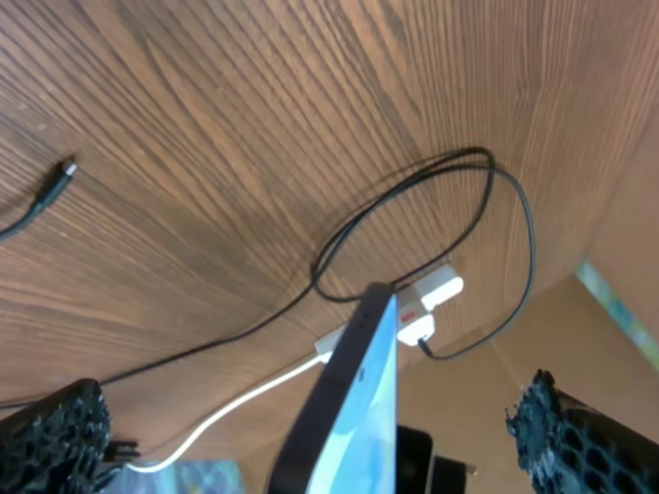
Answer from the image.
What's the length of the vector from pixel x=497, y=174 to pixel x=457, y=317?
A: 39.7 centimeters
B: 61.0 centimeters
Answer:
A: 39.7 centimeters
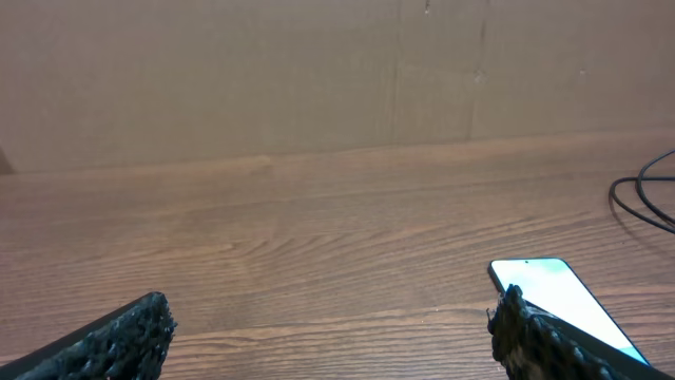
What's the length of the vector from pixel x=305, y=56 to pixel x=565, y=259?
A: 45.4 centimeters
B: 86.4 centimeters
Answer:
A: 45.4 centimeters
